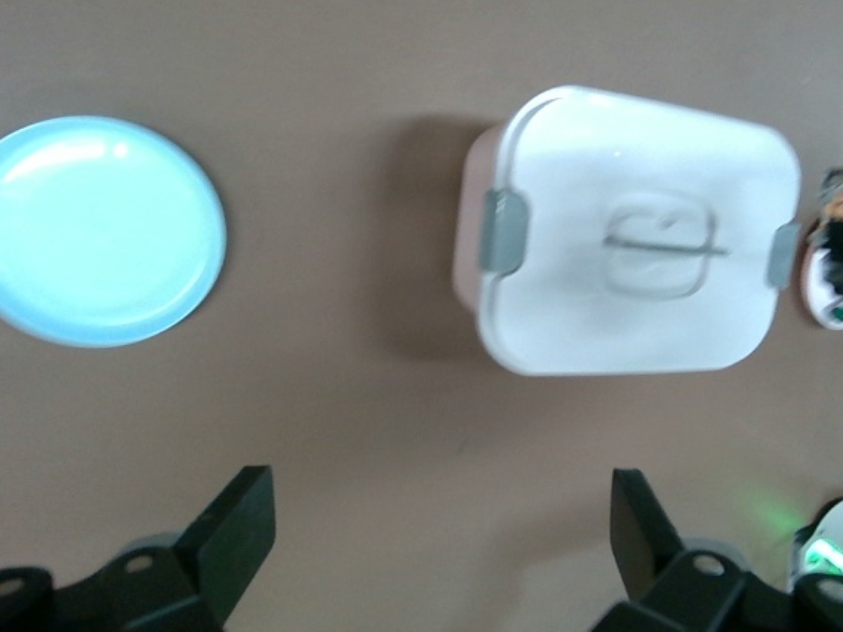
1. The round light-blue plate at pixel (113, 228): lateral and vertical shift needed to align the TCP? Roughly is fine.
29 centimeters to the left, 8 centimeters up.
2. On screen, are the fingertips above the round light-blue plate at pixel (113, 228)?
No.
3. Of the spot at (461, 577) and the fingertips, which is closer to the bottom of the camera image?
The spot at (461, 577).
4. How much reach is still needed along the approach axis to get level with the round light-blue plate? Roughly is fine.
32 centimeters.
